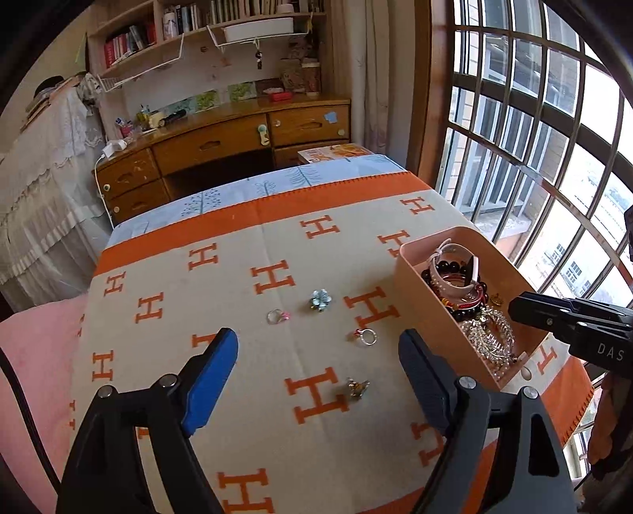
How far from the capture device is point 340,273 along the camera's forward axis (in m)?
0.286

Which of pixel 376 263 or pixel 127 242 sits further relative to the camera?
pixel 127 242

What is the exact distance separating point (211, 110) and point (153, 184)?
0.499m

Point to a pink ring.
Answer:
(277,315)

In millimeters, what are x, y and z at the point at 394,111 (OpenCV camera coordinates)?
(320, -631, 796)

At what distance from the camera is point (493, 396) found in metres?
0.060

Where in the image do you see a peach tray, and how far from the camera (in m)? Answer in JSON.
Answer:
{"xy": [412, 273], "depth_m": 0.225}

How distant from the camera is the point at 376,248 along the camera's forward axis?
1.016ft

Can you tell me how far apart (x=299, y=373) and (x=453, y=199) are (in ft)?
2.816

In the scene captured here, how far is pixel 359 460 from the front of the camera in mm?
149

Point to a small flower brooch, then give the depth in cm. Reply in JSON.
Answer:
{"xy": [357, 387], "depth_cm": 18.9}

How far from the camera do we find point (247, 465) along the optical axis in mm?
149

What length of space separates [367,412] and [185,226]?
387 mm

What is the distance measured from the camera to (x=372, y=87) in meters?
0.754

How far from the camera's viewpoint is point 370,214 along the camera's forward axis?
0.359 metres

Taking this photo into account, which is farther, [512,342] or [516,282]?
[516,282]

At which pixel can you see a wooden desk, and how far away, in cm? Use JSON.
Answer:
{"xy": [237, 138], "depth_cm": 82.7}

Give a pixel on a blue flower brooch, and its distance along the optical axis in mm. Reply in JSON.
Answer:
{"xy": [319, 299], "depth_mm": 248}

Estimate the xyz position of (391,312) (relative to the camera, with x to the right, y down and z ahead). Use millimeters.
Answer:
(79, 47, 244)

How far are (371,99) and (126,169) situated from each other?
1062mm

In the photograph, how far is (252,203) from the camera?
1.311 ft

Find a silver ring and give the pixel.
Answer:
(366, 336)

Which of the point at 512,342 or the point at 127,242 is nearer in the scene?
the point at 512,342
